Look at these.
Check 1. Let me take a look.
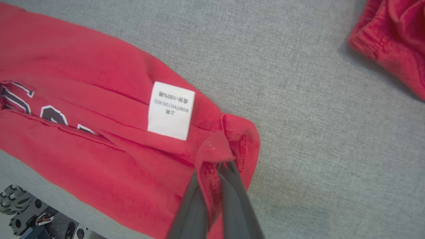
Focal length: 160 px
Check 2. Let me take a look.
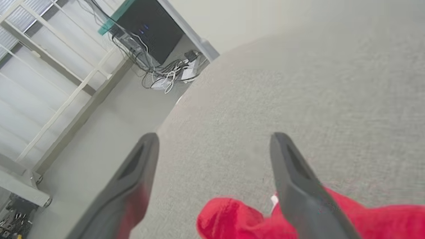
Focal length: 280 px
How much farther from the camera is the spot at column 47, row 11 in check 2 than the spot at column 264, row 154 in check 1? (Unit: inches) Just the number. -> 90.5
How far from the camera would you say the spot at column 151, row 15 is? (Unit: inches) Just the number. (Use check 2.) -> 78.1
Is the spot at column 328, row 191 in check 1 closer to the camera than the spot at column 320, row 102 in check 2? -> yes
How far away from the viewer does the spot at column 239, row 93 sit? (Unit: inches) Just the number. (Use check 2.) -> 15.5
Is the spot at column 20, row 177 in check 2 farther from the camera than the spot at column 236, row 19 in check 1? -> yes
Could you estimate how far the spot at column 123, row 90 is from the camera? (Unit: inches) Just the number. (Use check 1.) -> 5.3
